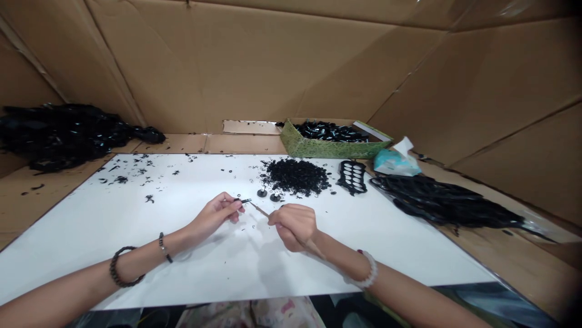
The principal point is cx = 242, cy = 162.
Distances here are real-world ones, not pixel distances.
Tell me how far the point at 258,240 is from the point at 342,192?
11.09 inches

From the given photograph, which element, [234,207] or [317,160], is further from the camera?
[317,160]

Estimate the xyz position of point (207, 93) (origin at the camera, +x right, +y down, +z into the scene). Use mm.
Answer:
(-119, -308, 482)

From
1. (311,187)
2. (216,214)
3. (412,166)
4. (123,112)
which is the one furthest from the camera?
(123,112)

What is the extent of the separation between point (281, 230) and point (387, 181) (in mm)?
414

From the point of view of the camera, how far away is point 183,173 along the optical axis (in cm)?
41.6

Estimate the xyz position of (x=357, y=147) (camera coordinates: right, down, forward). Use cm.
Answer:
(36.6, -6.9, 45.8)

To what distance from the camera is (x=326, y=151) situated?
479mm

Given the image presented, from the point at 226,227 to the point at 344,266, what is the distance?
20.1 centimetres

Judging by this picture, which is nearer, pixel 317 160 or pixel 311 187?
pixel 311 187

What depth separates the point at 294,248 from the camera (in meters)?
0.194

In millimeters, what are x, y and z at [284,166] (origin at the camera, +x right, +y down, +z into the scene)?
(125, 13, 430)

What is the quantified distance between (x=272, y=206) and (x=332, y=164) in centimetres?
31.7

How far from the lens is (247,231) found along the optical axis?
28.5cm

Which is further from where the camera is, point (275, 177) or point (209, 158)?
point (209, 158)

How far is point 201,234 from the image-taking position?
231 mm

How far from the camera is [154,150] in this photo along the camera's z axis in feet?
1.624

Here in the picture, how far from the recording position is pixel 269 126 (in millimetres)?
746

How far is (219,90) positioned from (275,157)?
35.4 cm

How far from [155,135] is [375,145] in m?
0.755

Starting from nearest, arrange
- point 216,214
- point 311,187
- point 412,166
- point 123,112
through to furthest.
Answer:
point 216,214 → point 311,187 → point 412,166 → point 123,112

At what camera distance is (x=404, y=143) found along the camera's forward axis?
0.409m

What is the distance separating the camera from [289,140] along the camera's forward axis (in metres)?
0.519
